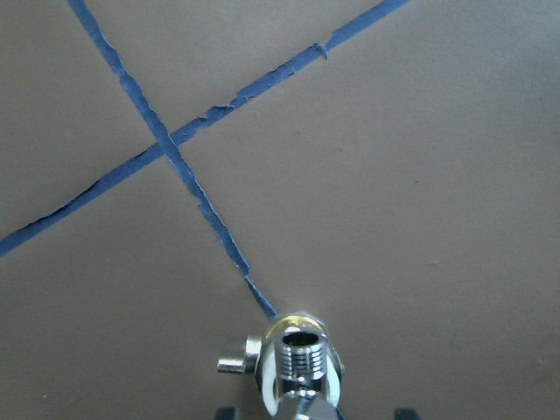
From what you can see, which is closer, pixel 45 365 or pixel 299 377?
pixel 299 377

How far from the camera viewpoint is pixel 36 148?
0.918ft

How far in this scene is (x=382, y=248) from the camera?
0.272m

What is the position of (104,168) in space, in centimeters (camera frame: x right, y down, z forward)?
(-12.1, -2.8, 27.8)

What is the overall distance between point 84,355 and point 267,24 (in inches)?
10.18

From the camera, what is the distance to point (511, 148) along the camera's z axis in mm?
277

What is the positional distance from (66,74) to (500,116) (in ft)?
0.994

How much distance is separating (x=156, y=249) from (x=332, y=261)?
0.391ft

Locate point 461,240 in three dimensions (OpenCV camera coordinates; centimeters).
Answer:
(12.1, 2.1, 27.2)

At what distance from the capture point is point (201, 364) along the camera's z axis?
26.6cm

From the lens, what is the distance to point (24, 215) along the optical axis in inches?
10.86

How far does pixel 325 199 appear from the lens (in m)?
0.275

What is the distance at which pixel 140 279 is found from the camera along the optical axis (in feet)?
0.891

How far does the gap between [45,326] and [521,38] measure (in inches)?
15.07

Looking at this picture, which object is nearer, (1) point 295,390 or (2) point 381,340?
(1) point 295,390

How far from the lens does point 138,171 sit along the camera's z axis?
0.278m

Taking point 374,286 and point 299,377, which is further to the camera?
point 374,286

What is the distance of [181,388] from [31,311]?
0.114 meters

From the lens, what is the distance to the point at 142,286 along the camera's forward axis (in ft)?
0.890

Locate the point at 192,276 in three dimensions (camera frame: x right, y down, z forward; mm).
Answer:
(-60, 46, 271)

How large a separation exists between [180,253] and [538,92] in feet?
0.886
